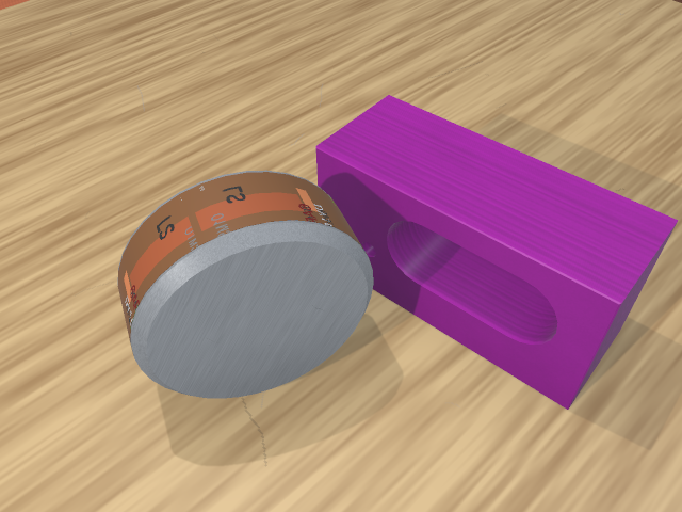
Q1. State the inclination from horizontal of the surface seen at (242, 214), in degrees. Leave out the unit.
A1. 2

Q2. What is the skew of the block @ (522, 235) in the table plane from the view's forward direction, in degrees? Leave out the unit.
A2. 49

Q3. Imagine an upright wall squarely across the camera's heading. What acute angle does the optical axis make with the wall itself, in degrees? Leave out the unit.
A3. 43

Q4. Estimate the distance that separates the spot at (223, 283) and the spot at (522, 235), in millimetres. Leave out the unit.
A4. 100

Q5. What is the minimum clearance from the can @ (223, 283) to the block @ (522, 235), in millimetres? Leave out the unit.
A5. 13

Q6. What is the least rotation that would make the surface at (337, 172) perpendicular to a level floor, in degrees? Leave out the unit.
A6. 0

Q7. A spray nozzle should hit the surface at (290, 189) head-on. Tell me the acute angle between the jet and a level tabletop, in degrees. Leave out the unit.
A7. 63

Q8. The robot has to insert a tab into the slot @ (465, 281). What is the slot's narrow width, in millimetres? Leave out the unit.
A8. 32

